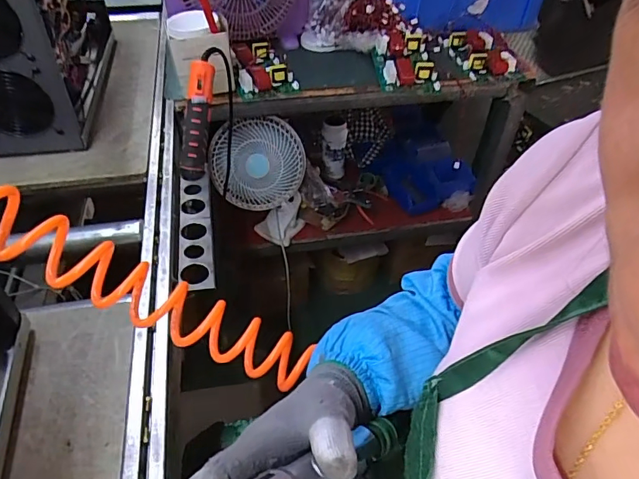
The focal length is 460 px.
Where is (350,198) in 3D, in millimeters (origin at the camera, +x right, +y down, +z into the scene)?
(83, -109, 1233)

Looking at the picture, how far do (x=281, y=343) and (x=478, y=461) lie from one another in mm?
248

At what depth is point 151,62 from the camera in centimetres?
101.4

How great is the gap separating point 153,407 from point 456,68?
0.89 meters

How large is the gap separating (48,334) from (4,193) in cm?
24.2

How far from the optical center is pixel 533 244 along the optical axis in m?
0.26

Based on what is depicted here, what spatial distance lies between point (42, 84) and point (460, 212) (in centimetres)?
99.6

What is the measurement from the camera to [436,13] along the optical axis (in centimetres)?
102.5

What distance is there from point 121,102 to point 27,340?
0.54m

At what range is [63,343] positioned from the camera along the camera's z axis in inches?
21.07

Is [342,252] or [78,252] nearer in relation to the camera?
[78,252]

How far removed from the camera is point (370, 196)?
1.25 m

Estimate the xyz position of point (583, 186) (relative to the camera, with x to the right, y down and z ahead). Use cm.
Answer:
(13.6, -2.7, 24.3)

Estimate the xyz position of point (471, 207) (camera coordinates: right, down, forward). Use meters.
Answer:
(0.408, -0.086, 1.251)

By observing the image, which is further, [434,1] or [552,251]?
[434,1]

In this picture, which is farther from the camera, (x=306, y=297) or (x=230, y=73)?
(x=306, y=297)

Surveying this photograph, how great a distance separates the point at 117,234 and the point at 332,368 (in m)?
0.48

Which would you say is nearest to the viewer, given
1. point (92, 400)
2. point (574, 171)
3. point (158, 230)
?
point (574, 171)

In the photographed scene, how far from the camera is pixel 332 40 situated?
1005mm

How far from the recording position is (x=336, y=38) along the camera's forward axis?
3.290ft

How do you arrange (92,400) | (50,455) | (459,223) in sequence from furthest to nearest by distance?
(459,223), (92,400), (50,455)

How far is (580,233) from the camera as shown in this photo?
23.9 cm

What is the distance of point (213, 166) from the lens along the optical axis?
1.01 metres
